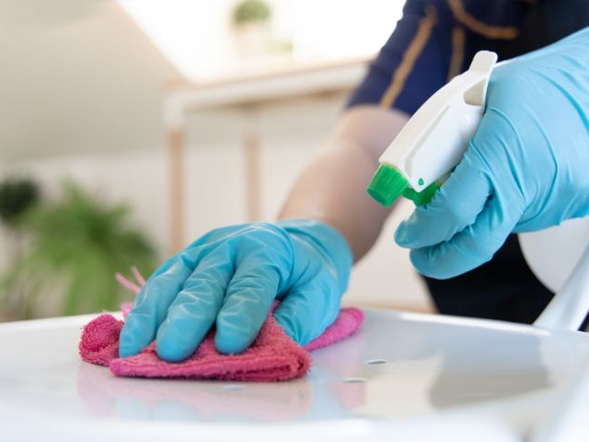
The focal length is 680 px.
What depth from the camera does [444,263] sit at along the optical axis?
488 millimetres

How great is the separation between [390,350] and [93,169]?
3076 mm

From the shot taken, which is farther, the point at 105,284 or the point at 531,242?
the point at 105,284

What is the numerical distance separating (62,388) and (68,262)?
2.57 meters

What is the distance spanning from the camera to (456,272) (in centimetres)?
49

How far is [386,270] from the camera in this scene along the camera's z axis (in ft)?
7.93

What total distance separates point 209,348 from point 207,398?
0.24 ft

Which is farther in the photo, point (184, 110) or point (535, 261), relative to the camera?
point (184, 110)

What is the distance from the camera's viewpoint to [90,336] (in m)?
0.41

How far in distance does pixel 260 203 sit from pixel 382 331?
2170 mm

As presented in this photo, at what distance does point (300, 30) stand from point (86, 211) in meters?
1.18

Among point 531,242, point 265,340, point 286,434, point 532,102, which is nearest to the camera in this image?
point 286,434

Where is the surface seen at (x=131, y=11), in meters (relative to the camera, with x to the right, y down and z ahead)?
(-0.60, -0.77, 2.49)

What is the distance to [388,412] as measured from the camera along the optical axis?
0.27m

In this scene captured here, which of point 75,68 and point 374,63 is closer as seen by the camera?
point 374,63

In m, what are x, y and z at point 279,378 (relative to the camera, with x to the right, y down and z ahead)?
(-0.01, 0.08, 0.34)

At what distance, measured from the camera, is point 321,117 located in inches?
101

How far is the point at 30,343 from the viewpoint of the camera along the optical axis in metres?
0.45

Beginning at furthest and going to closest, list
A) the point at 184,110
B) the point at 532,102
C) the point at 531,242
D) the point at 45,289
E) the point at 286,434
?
the point at 45,289
the point at 184,110
the point at 531,242
the point at 532,102
the point at 286,434

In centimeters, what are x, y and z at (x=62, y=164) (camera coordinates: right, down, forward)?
(-114, -28, 333)

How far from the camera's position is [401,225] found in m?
0.48

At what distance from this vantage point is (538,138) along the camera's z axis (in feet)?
1.46

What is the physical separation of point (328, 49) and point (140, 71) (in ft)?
2.61
